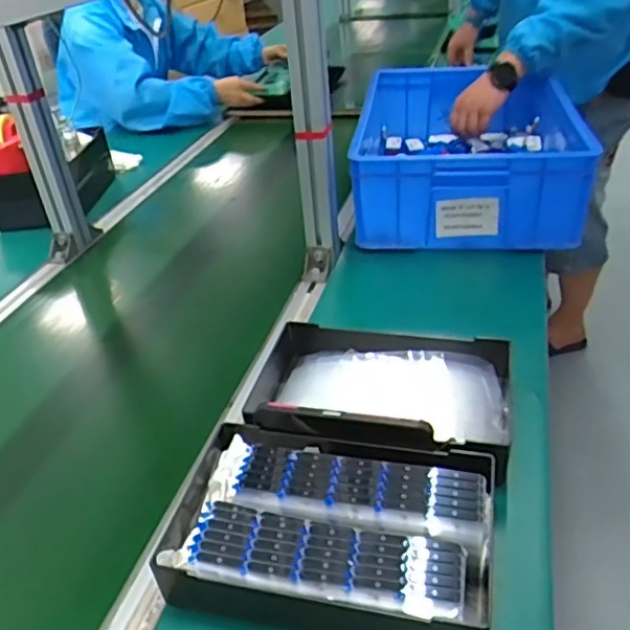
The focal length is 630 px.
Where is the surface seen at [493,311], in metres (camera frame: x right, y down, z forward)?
(0.244, -0.005, 0.860)

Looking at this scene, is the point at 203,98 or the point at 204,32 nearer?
the point at 203,98

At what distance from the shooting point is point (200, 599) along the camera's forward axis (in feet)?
1.667

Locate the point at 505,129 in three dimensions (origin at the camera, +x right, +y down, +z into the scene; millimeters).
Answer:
(384, -373, 1266)

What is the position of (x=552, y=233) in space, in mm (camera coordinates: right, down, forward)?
(336, -115, 892)

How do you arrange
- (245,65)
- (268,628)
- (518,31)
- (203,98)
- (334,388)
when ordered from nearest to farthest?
(268,628) → (334,388) → (518,31) → (203,98) → (245,65)

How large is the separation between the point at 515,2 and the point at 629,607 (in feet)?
4.687

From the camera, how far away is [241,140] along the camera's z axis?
1.733m

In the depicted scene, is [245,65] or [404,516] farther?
[245,65]

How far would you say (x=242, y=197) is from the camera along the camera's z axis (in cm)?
183.1

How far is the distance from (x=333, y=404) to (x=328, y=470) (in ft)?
0.438

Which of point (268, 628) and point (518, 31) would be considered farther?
point (518, 31)

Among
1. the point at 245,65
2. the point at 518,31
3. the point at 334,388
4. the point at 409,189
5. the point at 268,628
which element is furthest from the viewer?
the point at 245,65

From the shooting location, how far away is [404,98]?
50.86 inches

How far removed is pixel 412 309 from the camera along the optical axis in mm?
919

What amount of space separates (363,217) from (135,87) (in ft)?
2.777

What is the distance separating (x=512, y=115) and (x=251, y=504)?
1004mm

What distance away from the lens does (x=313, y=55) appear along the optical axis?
30.68 inches

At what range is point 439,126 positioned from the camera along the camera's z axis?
1262 millimetres

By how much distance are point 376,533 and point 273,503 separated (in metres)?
0.087

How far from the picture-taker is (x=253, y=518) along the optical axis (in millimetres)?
502

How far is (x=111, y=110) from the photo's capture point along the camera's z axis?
61.57 inches

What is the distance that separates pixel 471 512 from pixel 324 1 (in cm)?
238.8
